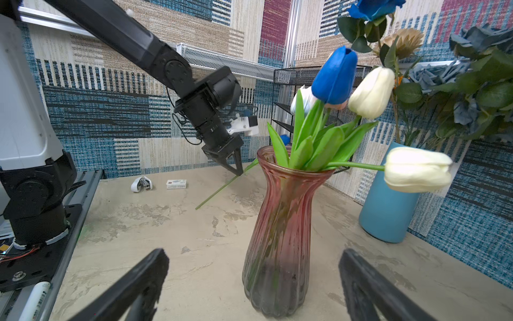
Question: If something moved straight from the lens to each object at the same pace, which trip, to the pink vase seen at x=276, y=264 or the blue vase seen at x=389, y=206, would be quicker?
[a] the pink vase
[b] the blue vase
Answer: a

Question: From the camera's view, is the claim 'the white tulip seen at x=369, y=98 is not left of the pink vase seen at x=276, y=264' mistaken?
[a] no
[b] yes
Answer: a

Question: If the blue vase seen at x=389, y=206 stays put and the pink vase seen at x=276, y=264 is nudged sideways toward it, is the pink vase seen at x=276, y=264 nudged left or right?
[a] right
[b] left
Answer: a

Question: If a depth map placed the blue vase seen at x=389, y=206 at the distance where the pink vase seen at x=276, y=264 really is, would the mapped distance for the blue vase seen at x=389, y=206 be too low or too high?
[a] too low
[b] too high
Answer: a

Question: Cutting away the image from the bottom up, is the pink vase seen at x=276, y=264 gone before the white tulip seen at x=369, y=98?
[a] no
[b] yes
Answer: b

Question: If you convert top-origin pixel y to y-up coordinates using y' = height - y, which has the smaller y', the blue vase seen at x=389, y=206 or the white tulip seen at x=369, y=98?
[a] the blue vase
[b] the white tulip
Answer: a

